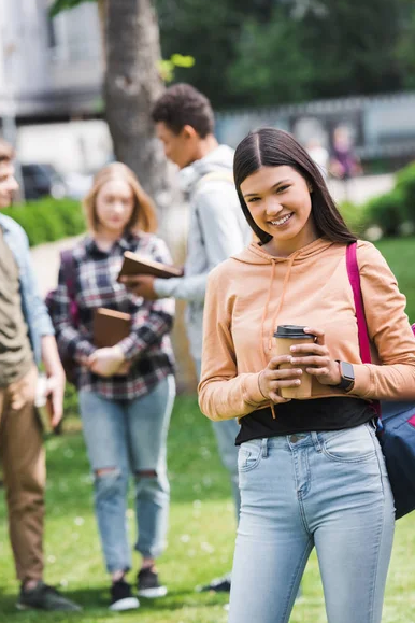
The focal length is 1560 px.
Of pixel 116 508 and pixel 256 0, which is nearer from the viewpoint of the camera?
pixel 116 508

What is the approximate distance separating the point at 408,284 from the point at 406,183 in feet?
28.7

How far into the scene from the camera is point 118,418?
7630mm

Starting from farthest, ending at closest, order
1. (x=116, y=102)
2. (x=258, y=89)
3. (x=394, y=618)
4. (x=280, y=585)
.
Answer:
(x=258, y=89)
(x=116, y=102)
(x=394, y=618)
(x=280, y=585)

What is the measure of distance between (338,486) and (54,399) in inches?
146

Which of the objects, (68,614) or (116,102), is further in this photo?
(116,102)

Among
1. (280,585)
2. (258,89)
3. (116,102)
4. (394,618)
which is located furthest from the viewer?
(258,89)

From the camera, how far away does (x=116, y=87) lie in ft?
48.6

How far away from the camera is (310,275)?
429 cm

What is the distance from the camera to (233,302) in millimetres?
4430

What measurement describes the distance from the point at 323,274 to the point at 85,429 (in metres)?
3.60

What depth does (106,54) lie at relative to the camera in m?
15.0

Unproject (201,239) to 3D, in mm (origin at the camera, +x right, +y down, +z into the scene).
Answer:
(-26, -317, 6868)

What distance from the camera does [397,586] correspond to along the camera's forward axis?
753 cm

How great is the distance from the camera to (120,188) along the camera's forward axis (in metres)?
7.79

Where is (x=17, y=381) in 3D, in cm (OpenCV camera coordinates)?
(-90, 33, 741)

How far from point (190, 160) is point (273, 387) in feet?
10.7

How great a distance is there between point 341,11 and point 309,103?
5.03 m

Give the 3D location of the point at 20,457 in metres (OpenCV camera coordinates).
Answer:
(-0.90, 0.71, 7.57)

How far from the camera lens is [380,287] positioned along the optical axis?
166 inches

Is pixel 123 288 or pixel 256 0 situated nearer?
pixel 123 288

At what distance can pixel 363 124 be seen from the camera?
5597 cm

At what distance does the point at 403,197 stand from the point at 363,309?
88.8 feet
